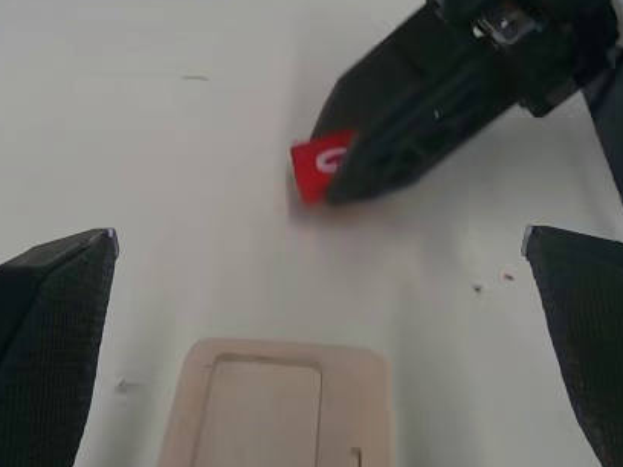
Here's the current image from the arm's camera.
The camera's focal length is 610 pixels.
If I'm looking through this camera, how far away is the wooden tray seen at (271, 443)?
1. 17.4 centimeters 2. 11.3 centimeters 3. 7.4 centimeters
1.
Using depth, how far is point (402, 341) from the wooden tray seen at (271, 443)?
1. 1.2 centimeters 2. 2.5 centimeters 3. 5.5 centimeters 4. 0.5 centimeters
3.
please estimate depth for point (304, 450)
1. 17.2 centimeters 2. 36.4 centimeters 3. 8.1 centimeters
1.
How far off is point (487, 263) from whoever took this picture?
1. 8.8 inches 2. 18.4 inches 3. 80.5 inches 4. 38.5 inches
1.
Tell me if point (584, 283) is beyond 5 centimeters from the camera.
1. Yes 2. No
1.
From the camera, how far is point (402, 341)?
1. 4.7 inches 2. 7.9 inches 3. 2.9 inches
2.
